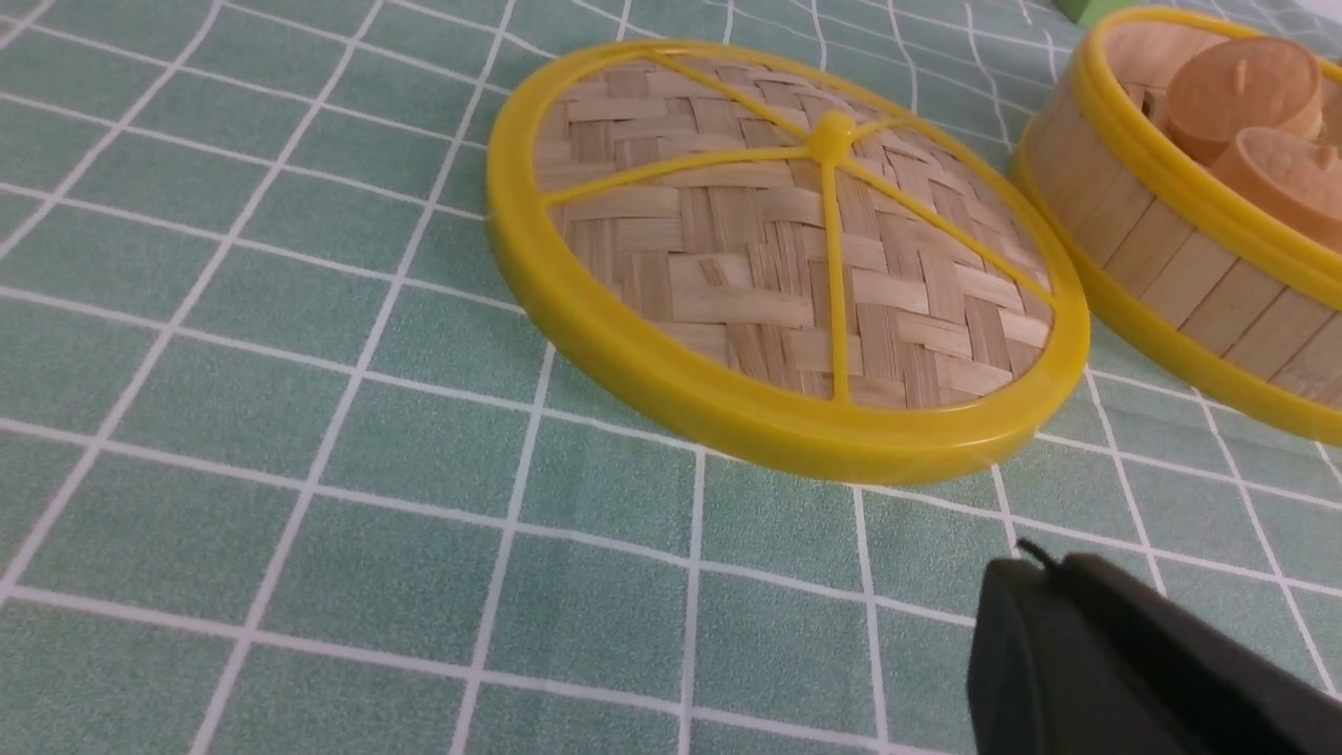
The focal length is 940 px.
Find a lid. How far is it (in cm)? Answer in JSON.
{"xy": [797, 251], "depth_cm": 29.8}
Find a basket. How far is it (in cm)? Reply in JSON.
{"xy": [1153, 261], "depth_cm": 34.9}
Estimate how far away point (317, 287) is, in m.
0.271
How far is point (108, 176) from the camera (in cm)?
28.0
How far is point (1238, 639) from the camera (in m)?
0.275
